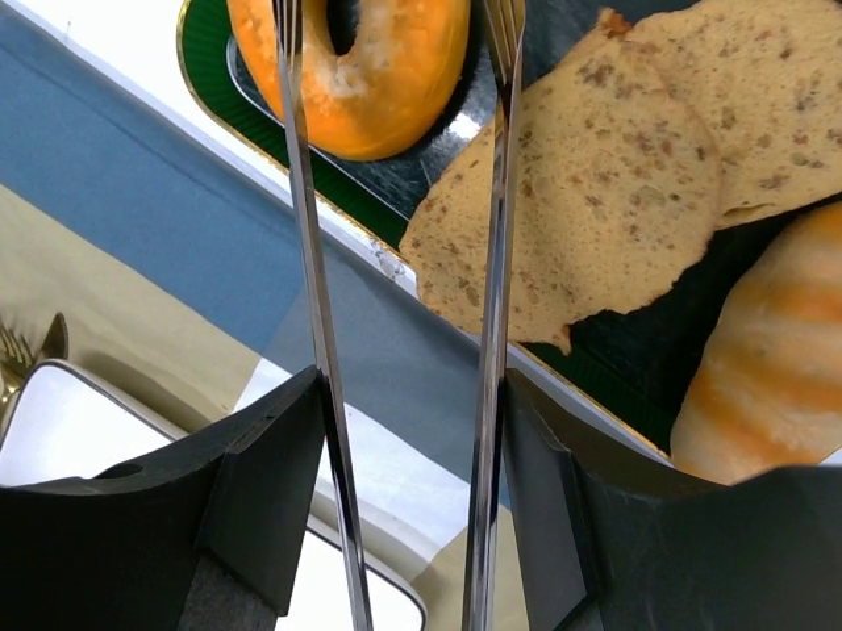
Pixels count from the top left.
### Taking the brown slice @ (619, 196) as the fixed target, in which direction, right or left, must the doughnut @ (375, 97) travel within the frame?
right

### In image coordinates, must the brown slice @ (619, 196) move up or down to reach the doughnut @ (375, 97)?
up

